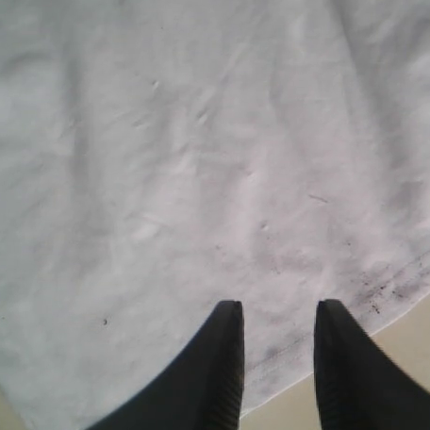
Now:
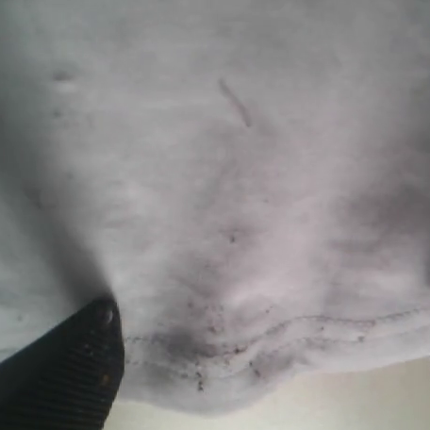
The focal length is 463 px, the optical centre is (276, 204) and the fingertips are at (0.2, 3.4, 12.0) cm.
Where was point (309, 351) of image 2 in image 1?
[424, 278]
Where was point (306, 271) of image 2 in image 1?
[392, 242]
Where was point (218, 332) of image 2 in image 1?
[369, 283]
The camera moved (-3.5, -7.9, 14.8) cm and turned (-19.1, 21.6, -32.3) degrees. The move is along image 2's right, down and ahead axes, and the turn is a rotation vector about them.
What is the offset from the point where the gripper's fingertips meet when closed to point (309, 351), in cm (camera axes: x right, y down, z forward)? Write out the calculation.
Match in image 1: (424, 278)
Lens distortion: small
Corrected for the turn = (424, 278) rotated by (19.1, -21.6, 32.3) degrees = (234, 146)
Shift in y = 146 − 351 = -205 px
Pixels from centre = 146 − 204 = -58 px
Depth = (focal length × move down − pixels from centre × move ahead) / shift = (463 × (-7.9) − (-58) × 14.8) / (-205) = (-3657.7 − (-858.4)) / (-205) = -2799.3 / (-205) = 13.7 cm
Right of the camera = (x − centre x) × depth / focal length = (309 − 276) × 13.7 / 463 = 1.0 cm
Down from the camera = (y − centre y) × depth / focal length = (351 − 204) × 13.7 / 463 = 4.3 cm
From the fingertips = (right, down, depth) − fingertips = (1.0, 4.3, 13.7) − (0.2, 3.4, 12.0) = (0.8, 0.9, 1.7) cm
Would the fingertips close on that exact spot? maybe
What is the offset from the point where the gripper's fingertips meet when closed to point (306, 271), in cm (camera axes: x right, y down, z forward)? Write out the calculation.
Match in image 1: (392, 242)
Lens distortion: small
Corrected for the turn = (392, 242) rotated by (19.1, -21.6, 32.3) degrees = (228, 100)
Shift in y = 100 − 271 = -171 px
Pixels from centre = 100 − 204 = -104 px
Depth = (focal length × move down − pixels from centre × move ahead) / shift = (463 × (-7.9) − (-104) × 14.8) / (-171) = (-3657.7 − (-1539.2)) / (-171) = -2118.5 / (-171) = 12.4 cm
Right of the camera = (x − centre x) × depth / focal length = (306 − 276) × 12.4 / 463 = 0.8 cm
Down from the camera = (y − centre y) × depth / focal length = (271 − 204) × 12.4 / 463 = 1.8 cm
From the fingertips = (right, down, depth) − fingertips = (0.8, 1.8, 12.4) − (0.2, 3.4, 12.0) = (0.6, -1.6, 0.4) cm
Would the fingertips close on that exact spot? maybe
